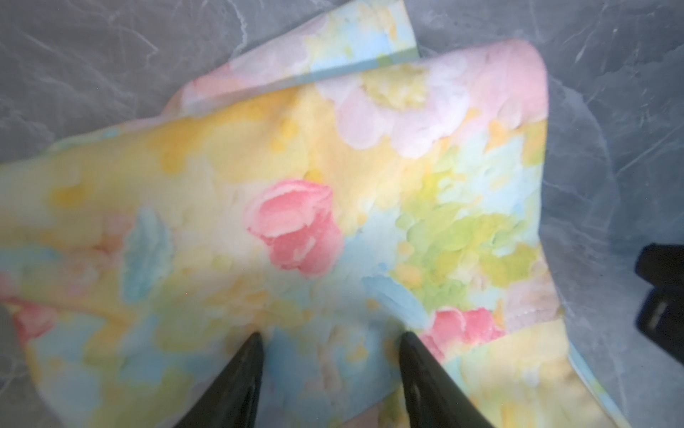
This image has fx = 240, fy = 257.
Does the hand's line of travel pass the cloth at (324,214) at a distance of 2 cm or less? Format: JSON
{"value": false}
Along the approach axis only, how far from the fingertips to the cloth, in cm? Format: JSON
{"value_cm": 1.5}
